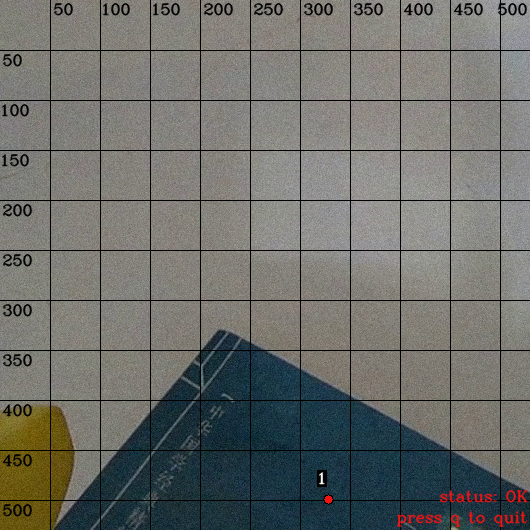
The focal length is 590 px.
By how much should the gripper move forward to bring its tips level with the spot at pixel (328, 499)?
2.7 cm or so.
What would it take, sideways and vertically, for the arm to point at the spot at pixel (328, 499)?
Shift it 0.8 cm to the left and 4.9 cm down.
